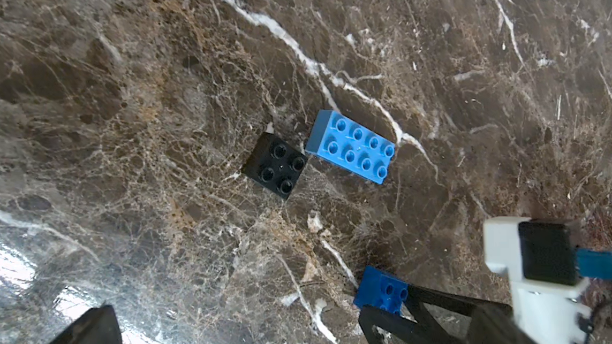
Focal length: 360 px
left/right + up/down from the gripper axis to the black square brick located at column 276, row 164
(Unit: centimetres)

0.8 left, 4.2 down

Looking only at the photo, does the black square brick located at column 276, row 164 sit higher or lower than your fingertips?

higher

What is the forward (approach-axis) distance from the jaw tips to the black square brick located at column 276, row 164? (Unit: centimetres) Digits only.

13.7

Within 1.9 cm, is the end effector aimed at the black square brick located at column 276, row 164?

no

